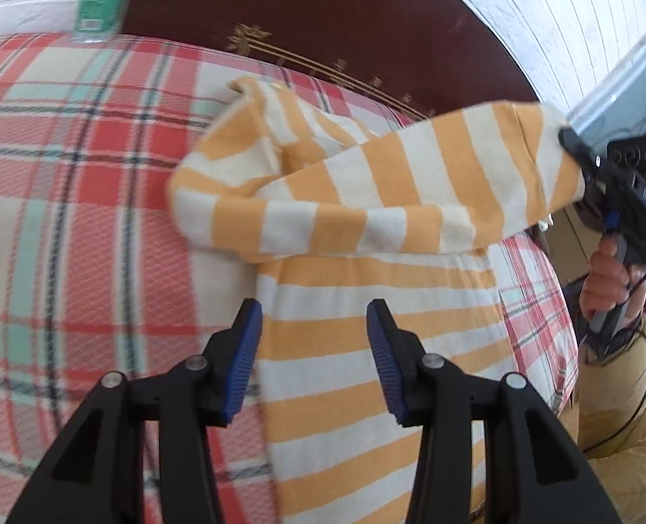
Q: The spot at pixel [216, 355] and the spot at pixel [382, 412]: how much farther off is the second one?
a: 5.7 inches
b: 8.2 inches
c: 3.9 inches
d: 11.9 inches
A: c
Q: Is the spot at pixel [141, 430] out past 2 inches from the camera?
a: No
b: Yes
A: b
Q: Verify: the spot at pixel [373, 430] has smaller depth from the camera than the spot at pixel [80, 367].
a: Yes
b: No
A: b
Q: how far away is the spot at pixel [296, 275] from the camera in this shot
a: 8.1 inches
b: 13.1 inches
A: a
